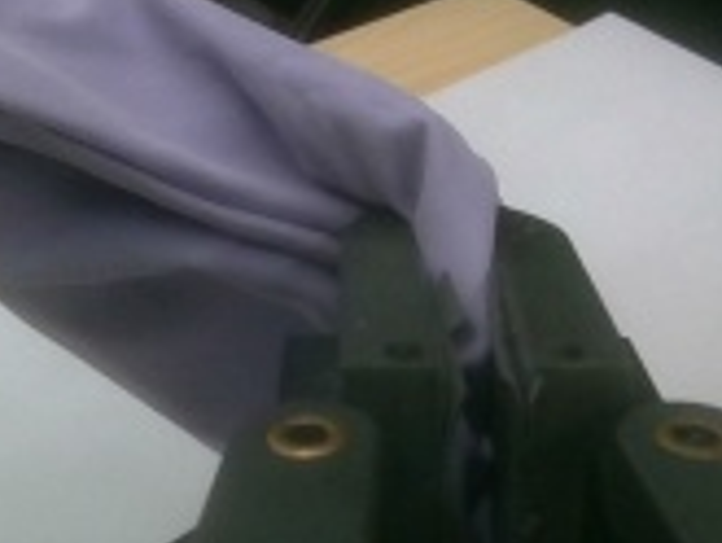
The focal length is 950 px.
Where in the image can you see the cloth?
[102,164]

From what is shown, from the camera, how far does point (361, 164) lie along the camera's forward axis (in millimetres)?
104

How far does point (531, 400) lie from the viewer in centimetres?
7.8

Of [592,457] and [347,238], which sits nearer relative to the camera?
[592,457]

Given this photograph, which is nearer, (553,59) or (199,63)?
(199,63)

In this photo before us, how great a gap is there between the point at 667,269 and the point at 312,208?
0.344 metres

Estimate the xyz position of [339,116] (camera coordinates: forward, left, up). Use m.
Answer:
(0.102, 0.002, 0.017)

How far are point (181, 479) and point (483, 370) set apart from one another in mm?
246

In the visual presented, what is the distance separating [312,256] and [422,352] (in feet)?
0.106

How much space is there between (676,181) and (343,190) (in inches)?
15.67

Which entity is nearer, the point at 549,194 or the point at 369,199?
the point at 369,199

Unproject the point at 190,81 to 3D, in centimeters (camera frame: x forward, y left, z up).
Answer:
(11.2, 2.0, 2.3)

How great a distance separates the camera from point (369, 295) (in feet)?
0.292

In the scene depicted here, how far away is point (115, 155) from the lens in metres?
0.101

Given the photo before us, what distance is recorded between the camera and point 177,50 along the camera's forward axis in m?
0.112

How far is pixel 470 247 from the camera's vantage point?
9.9 centimetres

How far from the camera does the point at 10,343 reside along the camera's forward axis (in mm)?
354

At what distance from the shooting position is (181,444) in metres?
0.329
